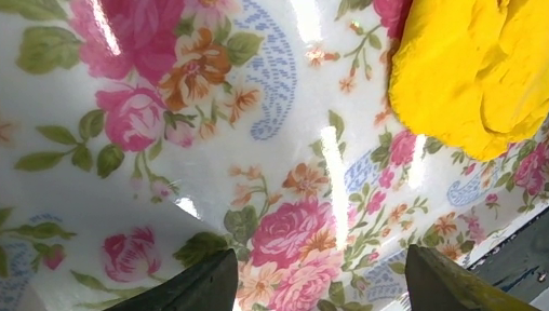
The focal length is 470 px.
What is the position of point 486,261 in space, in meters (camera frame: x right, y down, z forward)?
(0.134, 0.067, 0.276)

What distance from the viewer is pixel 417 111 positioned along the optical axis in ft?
0.51

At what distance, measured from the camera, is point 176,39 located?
110 millimetres

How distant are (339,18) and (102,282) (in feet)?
0.32

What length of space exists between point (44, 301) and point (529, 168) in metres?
0.23

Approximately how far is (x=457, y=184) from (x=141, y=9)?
15.6 centimetres

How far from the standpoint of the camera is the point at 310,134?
0.471 ft

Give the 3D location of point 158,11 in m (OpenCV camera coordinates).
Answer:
(-0.024, -0.030, 0.105)

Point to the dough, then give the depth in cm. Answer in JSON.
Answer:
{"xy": [446, 76], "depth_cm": 15.2}

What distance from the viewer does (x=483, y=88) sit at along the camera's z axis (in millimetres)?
165

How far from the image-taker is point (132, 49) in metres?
0.11

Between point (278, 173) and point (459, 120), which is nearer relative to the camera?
point (278, 173)

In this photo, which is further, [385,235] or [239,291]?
[385,235]

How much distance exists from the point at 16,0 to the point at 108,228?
0.06 meters

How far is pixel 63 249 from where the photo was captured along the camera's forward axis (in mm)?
119

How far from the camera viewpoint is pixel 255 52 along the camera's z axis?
0.12 meters

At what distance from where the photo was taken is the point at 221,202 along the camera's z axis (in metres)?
0.14

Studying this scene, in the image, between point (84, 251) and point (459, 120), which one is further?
point (459, 120)
